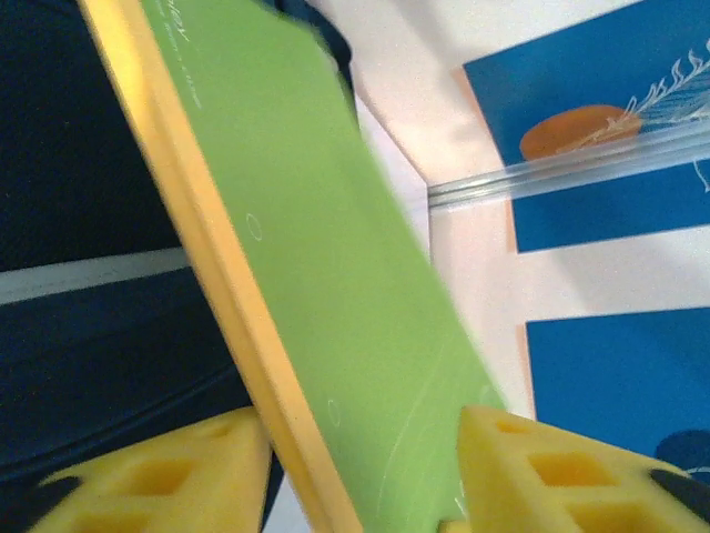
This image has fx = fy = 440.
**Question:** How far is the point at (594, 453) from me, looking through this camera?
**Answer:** 2.7 in

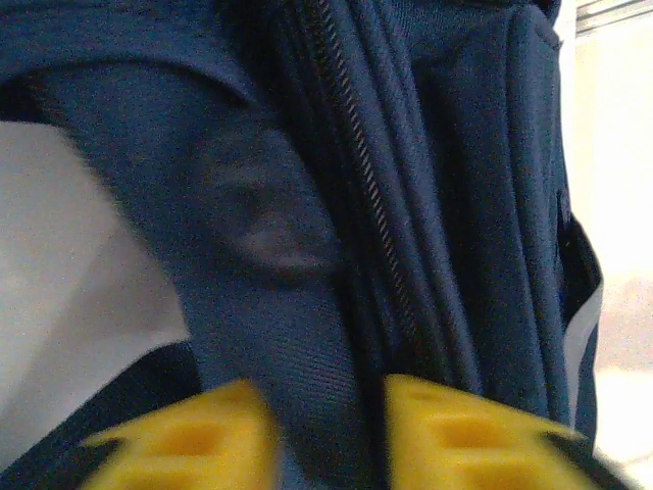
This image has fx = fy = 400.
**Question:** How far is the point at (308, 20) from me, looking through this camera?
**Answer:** 3.0 in

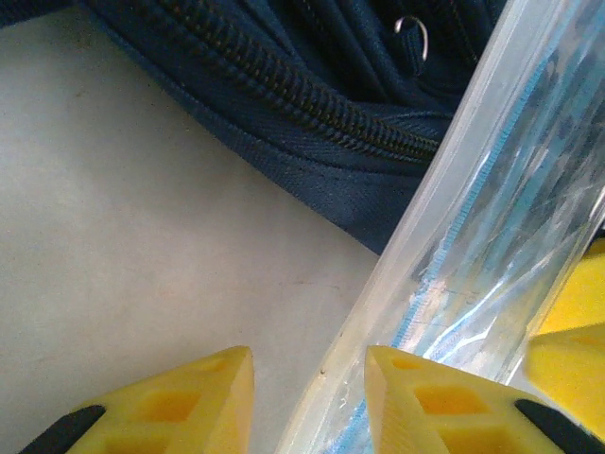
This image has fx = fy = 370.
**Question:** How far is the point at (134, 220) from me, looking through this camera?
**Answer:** 3.5 in

